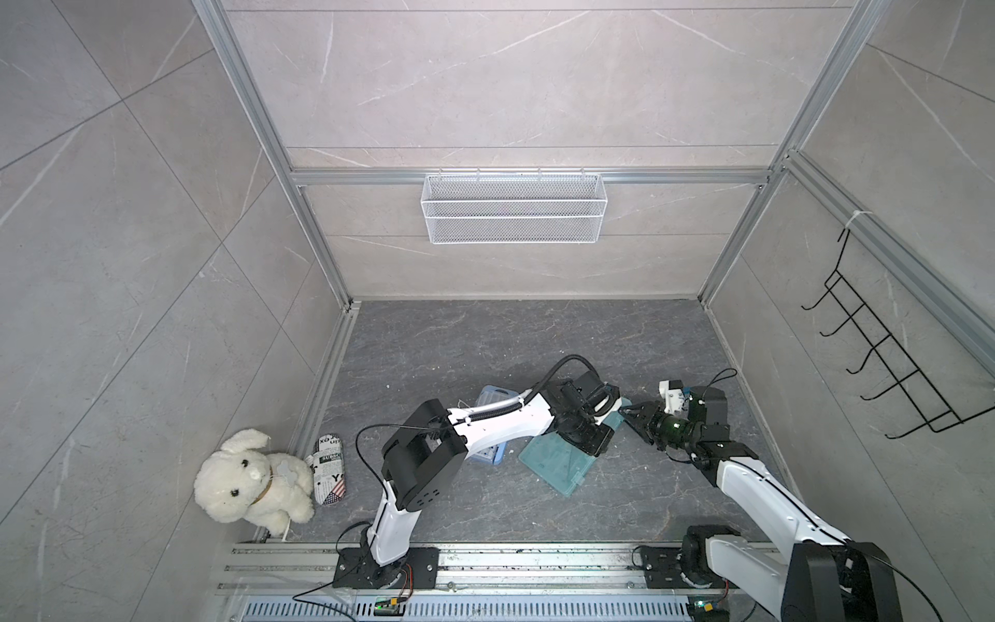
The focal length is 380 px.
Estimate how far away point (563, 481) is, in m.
0.801
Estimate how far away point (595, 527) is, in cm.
80.1
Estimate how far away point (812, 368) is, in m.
0.857
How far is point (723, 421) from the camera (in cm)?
66.7
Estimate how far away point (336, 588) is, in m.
0.725
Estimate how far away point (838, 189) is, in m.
0.763
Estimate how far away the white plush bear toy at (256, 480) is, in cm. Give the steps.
Real span ≈ 22.3 cm
Edges: (200, 465), (313, 496)
Span in pixels = sqrt((313 - 200)^2 + (496 - 465)^2) = 117 px
Distance from the camera = focal length * real span / span in pixels = 380 * 22.3 / 117 = 72.4 cm
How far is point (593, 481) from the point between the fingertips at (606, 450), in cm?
9.6
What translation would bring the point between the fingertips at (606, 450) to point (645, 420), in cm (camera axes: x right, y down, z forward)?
6.0, -8.2, -7.2
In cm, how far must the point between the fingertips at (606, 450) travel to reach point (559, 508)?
16.3
